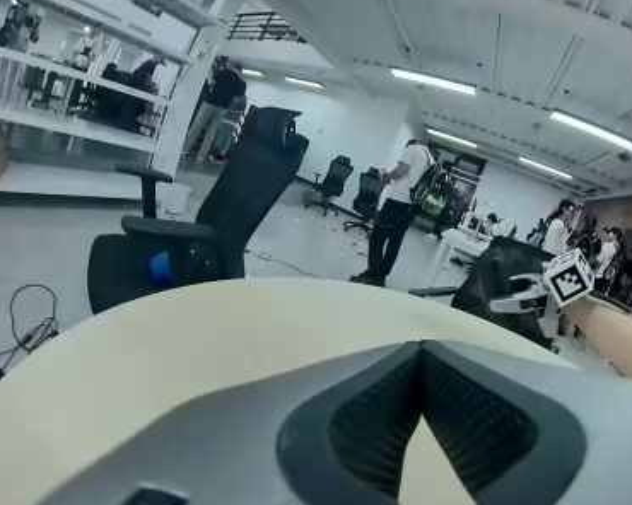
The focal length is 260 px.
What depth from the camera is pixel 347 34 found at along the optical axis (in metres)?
3.094

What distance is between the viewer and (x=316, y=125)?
4703mm

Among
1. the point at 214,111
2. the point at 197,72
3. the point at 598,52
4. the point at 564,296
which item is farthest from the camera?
the point at 214,111

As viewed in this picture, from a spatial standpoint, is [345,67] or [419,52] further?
[345,67]

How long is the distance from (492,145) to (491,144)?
0.047 metres

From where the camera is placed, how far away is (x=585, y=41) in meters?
0.923

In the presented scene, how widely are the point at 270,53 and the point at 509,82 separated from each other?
4.527m

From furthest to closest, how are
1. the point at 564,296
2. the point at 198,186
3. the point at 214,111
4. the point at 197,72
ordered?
1. the point at 214,111
2. the point at 198,186
3. the point at 197,72
4. the point at 564,296

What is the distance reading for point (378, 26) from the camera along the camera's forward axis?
8.277ft

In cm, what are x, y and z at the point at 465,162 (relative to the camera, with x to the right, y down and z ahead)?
(254.3, -157.3, 380.1)

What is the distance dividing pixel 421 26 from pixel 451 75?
1.155 m

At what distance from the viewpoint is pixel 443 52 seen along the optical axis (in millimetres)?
2421

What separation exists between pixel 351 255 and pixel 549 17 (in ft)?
10.583

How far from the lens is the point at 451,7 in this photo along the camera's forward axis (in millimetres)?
1580

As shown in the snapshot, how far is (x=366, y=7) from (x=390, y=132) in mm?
2101

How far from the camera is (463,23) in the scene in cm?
169.7

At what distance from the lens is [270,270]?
2382 millimetres

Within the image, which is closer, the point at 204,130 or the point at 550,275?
the point at 550,275

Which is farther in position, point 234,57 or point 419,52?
point 234,57

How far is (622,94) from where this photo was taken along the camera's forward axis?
106.7 centimetres

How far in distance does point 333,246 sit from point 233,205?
243.0cm

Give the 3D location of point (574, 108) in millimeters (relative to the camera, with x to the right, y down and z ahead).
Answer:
(3157, -1836, 1839)

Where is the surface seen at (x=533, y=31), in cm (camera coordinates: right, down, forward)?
(179.0, -202.5, 123.5)
